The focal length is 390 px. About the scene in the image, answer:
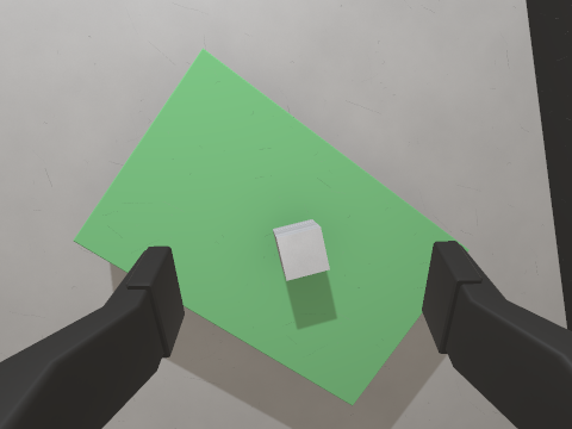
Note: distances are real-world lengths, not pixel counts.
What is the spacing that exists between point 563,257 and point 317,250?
697 millimetres

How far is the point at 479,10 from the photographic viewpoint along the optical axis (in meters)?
0.30

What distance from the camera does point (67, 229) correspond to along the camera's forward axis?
295 millimetres

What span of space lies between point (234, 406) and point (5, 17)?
0.34m

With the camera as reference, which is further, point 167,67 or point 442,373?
point 442,373

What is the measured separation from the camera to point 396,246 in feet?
0.87

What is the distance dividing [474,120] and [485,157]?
3.2 centimetres

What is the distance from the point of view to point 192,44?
28.4cm

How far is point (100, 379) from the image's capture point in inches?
3.34

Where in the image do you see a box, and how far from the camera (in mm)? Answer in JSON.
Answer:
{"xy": [228, 217], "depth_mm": 248}

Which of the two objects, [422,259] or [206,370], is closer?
[422,259]

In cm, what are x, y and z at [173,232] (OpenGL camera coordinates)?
(-7.0, -1.2, -24.6)

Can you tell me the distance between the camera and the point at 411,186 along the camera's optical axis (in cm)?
32.2

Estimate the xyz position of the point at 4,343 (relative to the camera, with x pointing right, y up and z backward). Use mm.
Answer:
(-216, -99, -304)

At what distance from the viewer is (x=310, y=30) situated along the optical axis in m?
0.29

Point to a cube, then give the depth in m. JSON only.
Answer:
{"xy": [300, 249], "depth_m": 0.229}

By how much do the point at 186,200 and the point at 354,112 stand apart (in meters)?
0.15

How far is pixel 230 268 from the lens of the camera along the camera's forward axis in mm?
254
